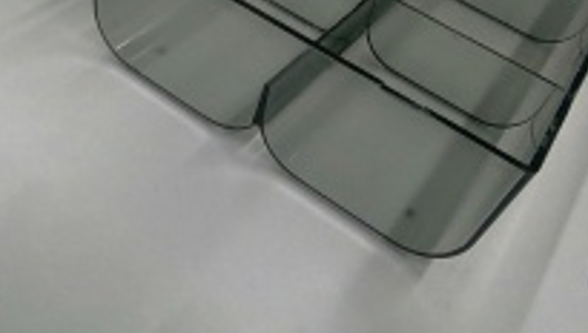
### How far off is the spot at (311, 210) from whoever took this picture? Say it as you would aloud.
seventeen centimetres

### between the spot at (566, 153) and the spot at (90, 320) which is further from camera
the spot at (566, 153)

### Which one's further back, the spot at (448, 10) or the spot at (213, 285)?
the spot at (448, 10)

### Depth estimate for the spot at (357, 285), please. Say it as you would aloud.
sixteen centimetres

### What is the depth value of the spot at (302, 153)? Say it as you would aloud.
sixteen centimetres

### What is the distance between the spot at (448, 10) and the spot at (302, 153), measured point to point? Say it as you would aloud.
eleven centimetres

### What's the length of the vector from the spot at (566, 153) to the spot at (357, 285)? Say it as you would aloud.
nine centimetres

